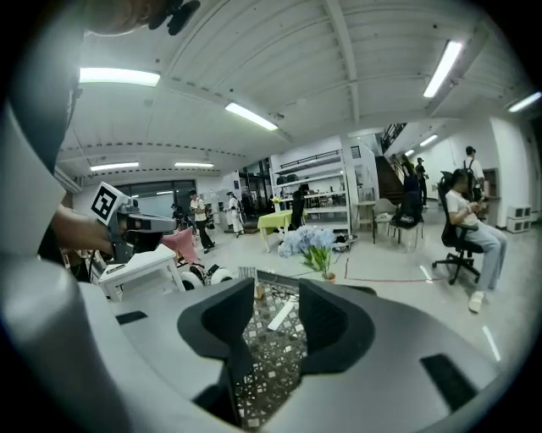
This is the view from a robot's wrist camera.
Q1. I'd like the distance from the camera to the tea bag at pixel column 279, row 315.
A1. Approx. 0.37m

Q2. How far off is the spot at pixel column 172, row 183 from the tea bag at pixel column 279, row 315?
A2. Approx. 5.62m

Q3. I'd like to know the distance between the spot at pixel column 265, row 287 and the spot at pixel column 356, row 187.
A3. Approx. 3.07m

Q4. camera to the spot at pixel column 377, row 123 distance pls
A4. Approx. 2.14m

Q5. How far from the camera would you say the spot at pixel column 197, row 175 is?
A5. Approx. 4.52m

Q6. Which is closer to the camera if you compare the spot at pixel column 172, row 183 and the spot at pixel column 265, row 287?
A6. The spot at pixel column 265, row 287

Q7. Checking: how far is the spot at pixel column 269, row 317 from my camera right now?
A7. Approx. 0.37m

